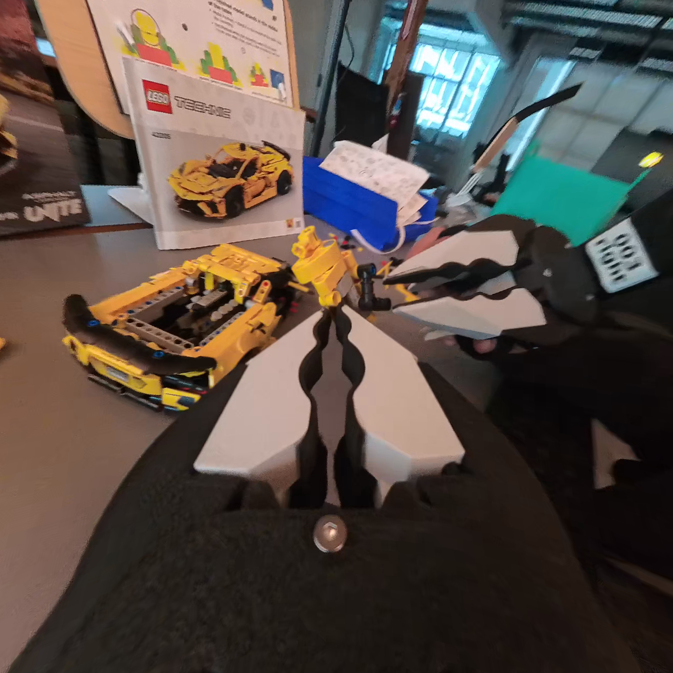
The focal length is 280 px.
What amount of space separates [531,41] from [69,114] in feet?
23.12

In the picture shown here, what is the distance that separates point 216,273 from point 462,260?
0.20 m

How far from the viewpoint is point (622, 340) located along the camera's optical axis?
0.876ft

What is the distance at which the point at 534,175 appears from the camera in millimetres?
1149

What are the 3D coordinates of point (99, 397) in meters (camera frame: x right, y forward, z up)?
(-0.175, 0.207, -0.045)

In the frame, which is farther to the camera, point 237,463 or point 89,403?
point 89,403

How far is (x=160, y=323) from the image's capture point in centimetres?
24.2

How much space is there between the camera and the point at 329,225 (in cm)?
64.1

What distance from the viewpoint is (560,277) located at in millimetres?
190

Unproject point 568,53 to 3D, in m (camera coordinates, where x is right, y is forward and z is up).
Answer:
(3.916, 4.761, 4.779)

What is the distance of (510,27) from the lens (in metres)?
4.85

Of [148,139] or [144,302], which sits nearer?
[144,302]

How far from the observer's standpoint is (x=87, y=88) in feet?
0.98

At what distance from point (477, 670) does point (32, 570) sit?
0.669 ft

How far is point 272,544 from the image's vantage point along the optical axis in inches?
1.89

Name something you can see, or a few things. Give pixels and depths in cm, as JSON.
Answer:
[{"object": "grey desk", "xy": [43, 455], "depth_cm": 17.2}, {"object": "small yellow brick assembly", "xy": [322, 267], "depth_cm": 13.0}]

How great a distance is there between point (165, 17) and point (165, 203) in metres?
0.21

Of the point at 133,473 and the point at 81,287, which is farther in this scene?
the point at 81,287
